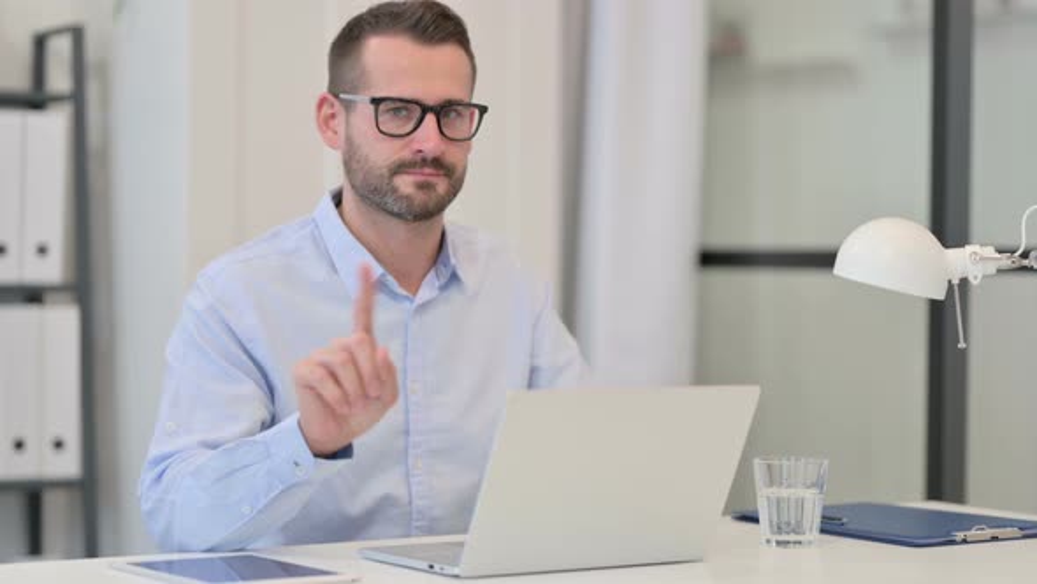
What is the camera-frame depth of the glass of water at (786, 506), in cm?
340.3
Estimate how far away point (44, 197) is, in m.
5.455
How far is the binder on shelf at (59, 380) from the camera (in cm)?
546.8
